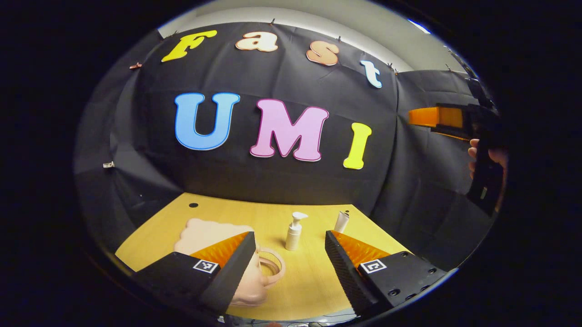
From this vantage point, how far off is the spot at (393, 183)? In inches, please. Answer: 33.8 in.
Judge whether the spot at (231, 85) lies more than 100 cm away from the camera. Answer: No.
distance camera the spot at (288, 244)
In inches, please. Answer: 17.0 in.
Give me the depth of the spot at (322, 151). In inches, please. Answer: 28.6 in.
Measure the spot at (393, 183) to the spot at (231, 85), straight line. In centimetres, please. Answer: 117.3 cm.
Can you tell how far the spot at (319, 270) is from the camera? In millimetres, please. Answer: 347 mm.
